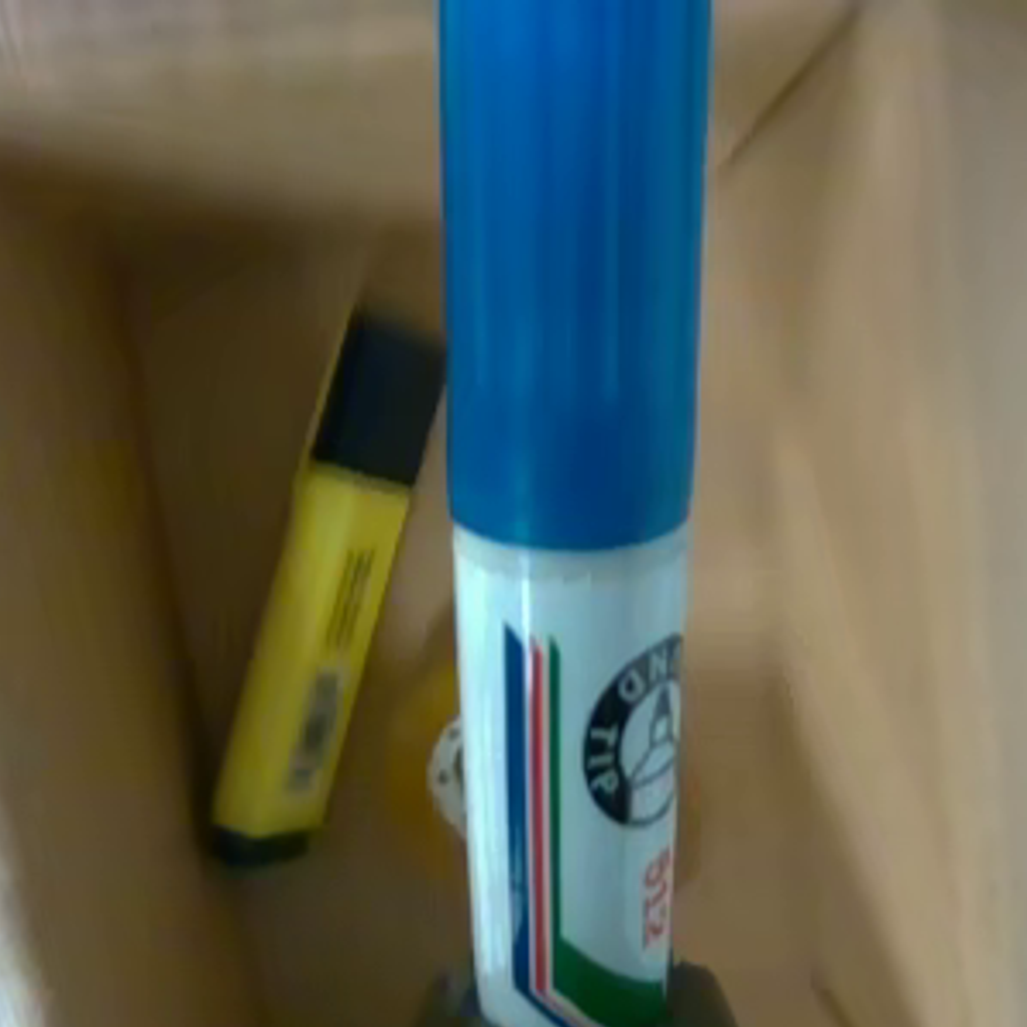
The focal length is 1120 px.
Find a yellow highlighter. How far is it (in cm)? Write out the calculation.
Position in the image: (358, 468)
Endpoints: (249, 865), (399, 329)
Size in the image = sqrt((399 - 249)**2 + (865 - 329)**2) = 557 px
Actual size ~ 11.5 cm
Depth = focal length * actual size / size in the image = 1120 * 11.5 / 557 = 23.1 cm
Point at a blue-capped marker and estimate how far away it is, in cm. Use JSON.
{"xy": [571, 73], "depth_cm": 6.2}
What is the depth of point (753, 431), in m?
0.241
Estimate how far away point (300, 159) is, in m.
0.183
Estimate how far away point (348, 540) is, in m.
0.225
